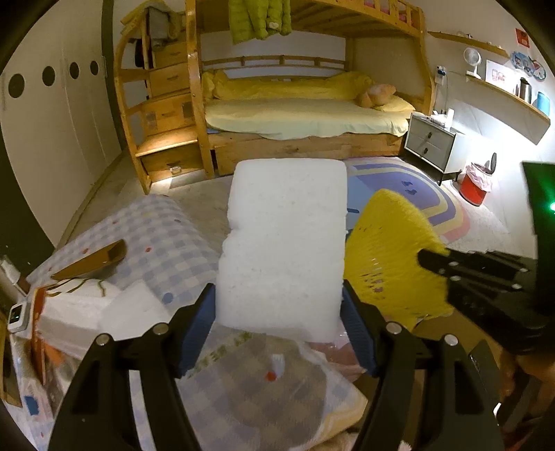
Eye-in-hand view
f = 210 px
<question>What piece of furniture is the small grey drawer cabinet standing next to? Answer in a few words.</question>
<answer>the wooden bunk bed</answer>
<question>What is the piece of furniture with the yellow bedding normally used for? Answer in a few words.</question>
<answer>sleeping on</answer>
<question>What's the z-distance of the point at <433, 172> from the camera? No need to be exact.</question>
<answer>129cm</answer>
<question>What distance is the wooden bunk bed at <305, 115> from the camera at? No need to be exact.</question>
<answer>116cm</answer>
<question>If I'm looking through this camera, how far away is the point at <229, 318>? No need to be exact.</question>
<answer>11cm</answer>
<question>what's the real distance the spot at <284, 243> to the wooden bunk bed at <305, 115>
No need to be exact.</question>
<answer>130cm</answer>
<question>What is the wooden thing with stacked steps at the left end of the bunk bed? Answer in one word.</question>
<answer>stairs</answer>
